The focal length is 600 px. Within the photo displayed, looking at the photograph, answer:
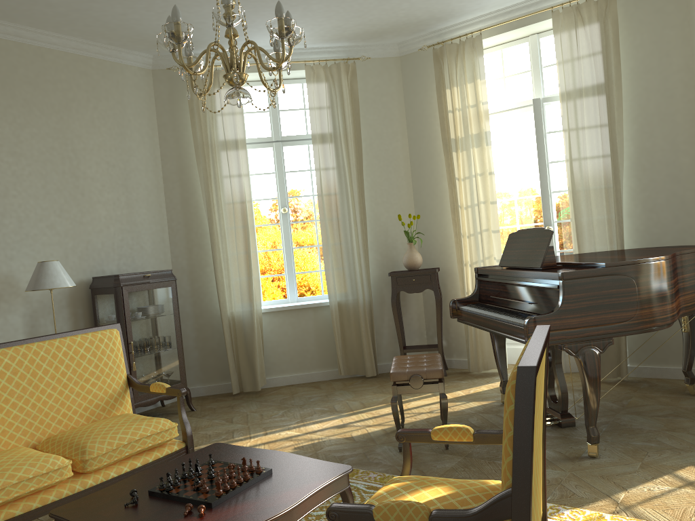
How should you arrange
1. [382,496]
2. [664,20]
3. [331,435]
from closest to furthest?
1. [382,496]
2. [331,435]
3. [664,20]

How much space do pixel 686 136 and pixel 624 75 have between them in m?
0.77

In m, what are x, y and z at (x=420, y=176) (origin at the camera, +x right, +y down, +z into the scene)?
(0.81, -0.94, 6.67)

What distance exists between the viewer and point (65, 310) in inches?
214

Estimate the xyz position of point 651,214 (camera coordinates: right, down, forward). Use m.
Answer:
(2.68, -0.40, 5.31)

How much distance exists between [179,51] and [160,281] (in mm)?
3421

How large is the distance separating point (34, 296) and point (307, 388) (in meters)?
2.73

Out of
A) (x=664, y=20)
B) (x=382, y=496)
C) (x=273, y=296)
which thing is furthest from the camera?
(x=273, y=296)

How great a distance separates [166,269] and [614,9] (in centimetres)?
491

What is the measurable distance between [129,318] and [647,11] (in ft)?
17.2

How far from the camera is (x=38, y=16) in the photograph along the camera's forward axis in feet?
16.5

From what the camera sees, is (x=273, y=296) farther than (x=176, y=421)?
Yes

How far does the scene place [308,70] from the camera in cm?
640

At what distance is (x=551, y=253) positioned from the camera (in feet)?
13.2

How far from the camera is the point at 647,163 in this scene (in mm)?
5302

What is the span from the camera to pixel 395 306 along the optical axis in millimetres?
6306

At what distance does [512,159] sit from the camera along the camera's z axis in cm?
635

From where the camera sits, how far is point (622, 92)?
17.6ft

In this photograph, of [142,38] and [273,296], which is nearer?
[142,38]

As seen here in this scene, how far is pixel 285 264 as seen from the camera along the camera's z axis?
6847 millimetres

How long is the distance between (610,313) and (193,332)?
4291 mm

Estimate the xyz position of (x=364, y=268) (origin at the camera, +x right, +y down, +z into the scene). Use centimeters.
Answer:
(18, 9, 651)

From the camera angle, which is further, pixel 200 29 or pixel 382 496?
pixel 200 29
